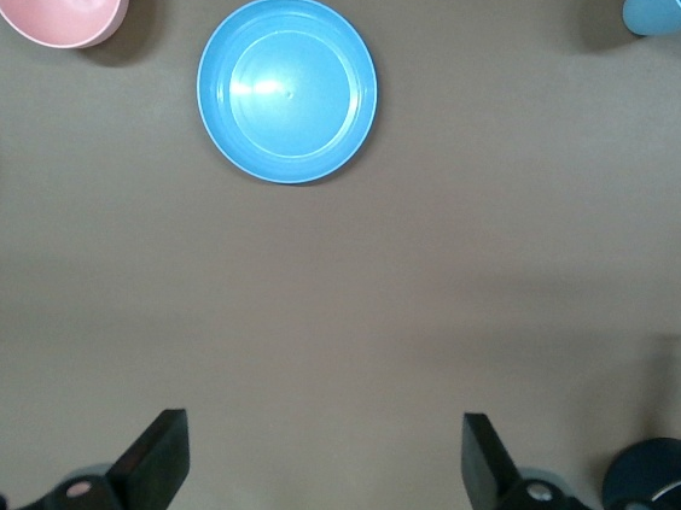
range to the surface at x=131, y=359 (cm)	61.7
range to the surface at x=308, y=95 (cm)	53.3
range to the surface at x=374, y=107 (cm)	52.4
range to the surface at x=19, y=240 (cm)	59.0
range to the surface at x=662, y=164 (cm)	53.7
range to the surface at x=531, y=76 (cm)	52.4
